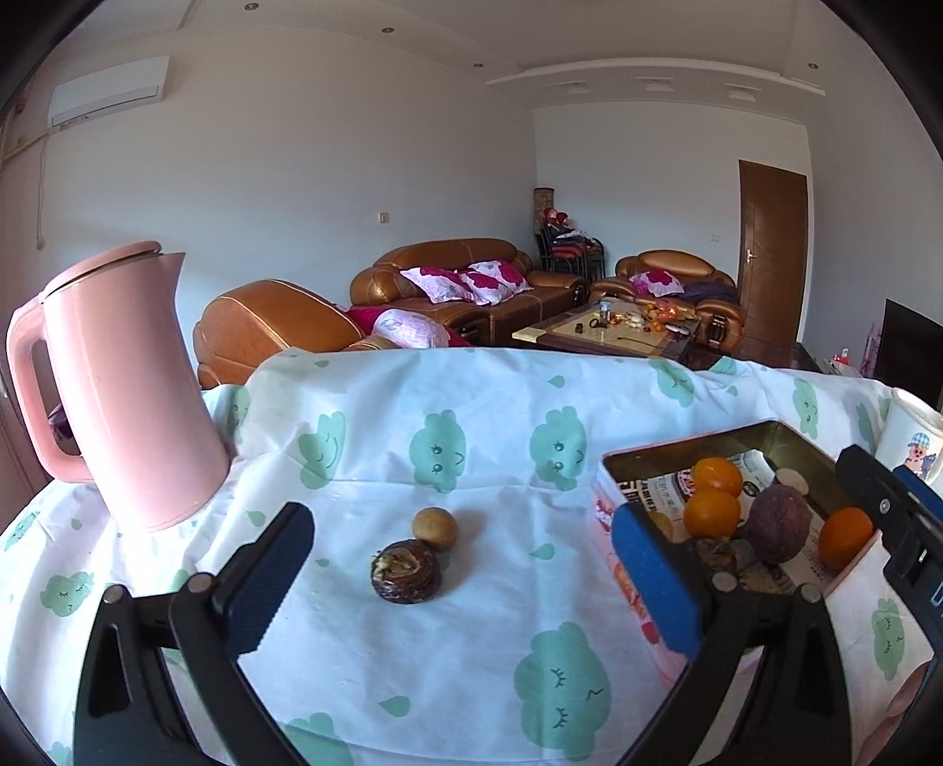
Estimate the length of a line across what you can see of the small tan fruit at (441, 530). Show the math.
Actual size ≈ 2.8 cm
Endpoints: (416, 514), (456, 540)
Size in the image = √((456 − 416)² + (540 − 514)²) = 48 px
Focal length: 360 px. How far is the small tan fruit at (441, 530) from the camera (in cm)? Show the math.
Depth = focal length × actual size ÷ size in the image = 360 × 2.8 ÷ 48 = 21.0 cm
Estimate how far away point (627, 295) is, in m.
3.088
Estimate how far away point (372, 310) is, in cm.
137.4
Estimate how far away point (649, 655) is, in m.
0.126
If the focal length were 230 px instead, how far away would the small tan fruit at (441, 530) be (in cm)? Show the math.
Depth = focal length × actual size ÷ size in the image = 230 × 2.8 ÷ 48 = 13.4 cm
